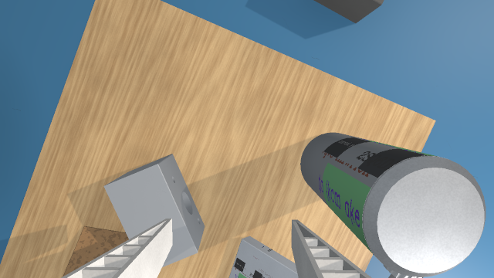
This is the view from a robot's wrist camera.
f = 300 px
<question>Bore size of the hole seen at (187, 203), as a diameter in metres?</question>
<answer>0.019</answer>
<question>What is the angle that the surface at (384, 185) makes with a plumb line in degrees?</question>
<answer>45</answer>
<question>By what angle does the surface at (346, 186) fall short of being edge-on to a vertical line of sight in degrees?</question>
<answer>0</answer>
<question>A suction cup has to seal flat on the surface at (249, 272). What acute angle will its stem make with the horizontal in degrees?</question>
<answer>53</answer>
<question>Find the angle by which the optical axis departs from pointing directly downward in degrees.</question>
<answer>6</answer>
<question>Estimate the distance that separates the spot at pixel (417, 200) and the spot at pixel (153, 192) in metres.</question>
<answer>0.158</answer>
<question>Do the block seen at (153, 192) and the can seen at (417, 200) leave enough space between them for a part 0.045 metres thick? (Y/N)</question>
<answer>Y</answer>
